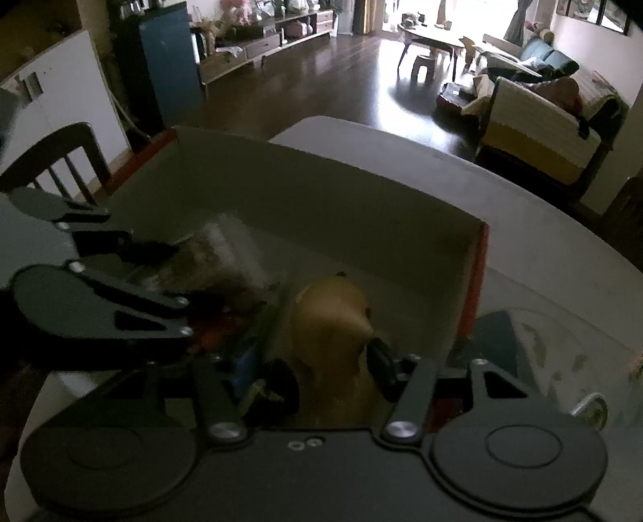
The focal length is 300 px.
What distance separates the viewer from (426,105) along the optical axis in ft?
6.175

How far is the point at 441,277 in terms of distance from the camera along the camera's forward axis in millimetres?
212

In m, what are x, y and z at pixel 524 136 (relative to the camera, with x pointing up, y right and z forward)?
(0.723, 1.117, 1.151)

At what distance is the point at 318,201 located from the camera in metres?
0.227

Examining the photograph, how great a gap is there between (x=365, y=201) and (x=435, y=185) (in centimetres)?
17.7

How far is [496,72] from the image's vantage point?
1.382m

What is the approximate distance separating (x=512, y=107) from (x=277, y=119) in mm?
1393

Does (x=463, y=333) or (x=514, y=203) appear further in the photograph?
(x=514, y=203)

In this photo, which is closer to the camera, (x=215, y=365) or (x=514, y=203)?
(x=215, y=365)

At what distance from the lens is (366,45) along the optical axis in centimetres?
272.9

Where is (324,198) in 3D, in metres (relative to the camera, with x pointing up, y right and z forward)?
(0.057, 0.007, 0.222)

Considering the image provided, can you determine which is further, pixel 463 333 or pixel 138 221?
pixel 138 221

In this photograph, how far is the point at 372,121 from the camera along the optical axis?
170.6 centimetres

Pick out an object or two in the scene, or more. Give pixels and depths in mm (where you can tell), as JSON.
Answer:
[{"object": "clear round dish", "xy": [562, 361]}, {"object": "swab pack", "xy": [224, 256]}, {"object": "dark wooden chair", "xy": [60, 153]}, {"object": "plush toy", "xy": [329, 317]}, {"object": "box", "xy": [321, 200], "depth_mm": 225}]

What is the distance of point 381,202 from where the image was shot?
19.9cm

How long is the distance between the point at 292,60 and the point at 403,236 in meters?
2.956

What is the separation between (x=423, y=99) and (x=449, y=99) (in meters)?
0.290

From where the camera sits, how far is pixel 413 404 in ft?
0.209
